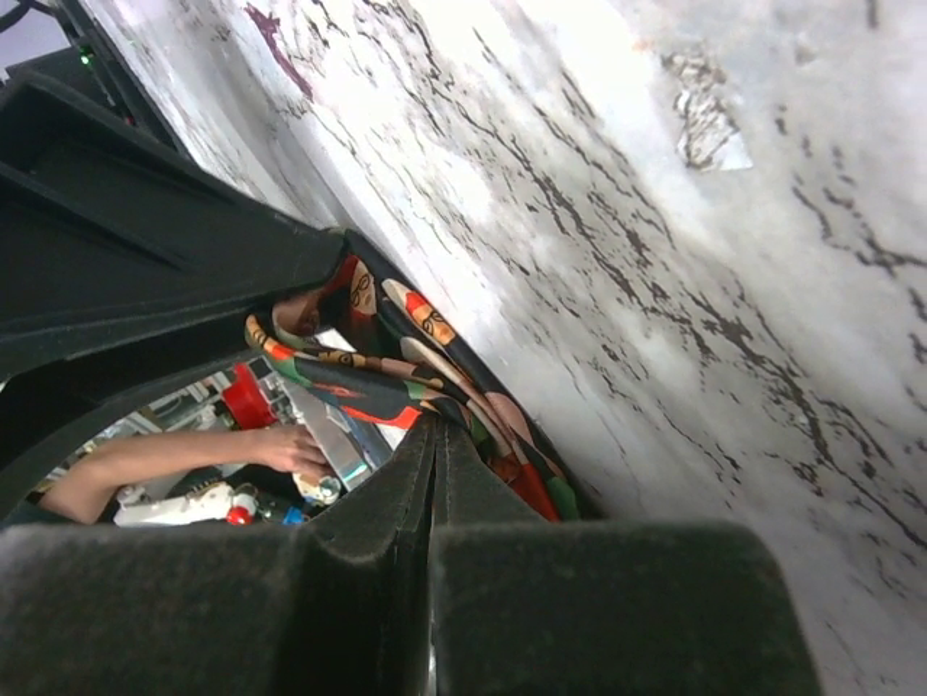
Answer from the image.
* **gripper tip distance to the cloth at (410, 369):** 2 cm
